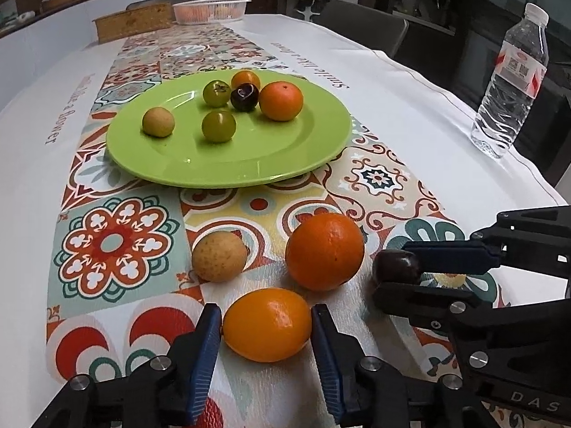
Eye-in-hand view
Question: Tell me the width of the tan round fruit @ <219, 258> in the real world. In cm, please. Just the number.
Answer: 2.9

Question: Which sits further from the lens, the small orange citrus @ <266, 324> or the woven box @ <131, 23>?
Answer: woven box

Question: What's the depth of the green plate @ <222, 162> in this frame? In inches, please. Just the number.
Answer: 7.9

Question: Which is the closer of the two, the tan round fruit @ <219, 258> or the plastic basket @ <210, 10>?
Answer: tan round fruit

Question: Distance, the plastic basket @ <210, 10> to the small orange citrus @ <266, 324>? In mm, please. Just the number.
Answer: 921

